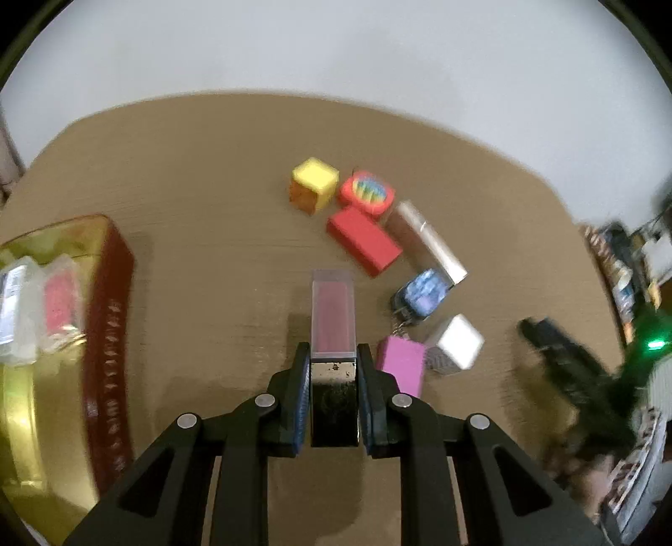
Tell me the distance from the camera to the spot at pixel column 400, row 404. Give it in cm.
7.7 centimeters
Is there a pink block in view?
yes
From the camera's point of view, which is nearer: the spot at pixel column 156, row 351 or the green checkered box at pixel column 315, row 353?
not in view
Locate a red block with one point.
column 363, row 242
